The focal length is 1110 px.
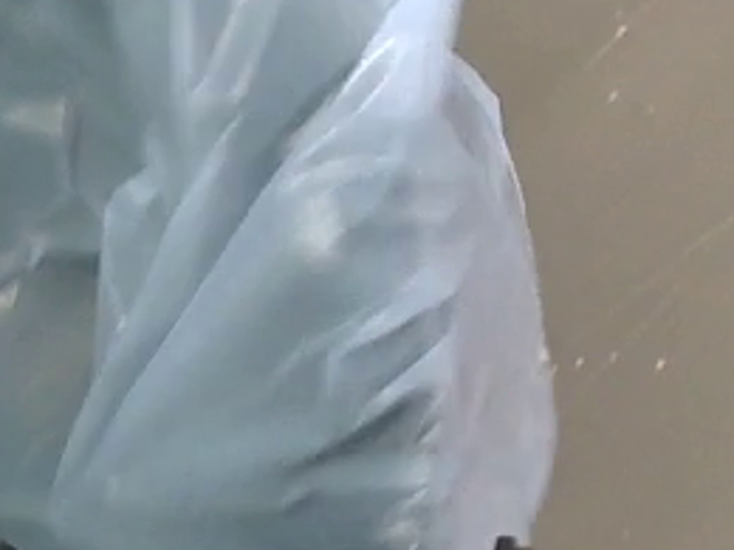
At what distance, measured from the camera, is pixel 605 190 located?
0.368 meters

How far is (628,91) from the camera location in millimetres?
371

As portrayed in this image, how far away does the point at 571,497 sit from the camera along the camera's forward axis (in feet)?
1.188

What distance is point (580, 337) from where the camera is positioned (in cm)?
36.5

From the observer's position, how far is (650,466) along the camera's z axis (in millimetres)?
368

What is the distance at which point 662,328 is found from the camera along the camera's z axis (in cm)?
37.0

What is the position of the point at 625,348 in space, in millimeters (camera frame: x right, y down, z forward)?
(84, 25, 368)

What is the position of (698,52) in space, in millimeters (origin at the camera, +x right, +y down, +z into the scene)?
(106, -70, 376)

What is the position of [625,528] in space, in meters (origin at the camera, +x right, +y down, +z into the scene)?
(0.085, 0.084, 0.365)

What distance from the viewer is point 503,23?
364 millimetres

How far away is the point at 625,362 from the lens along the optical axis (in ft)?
1.206

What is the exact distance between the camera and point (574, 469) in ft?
1.190
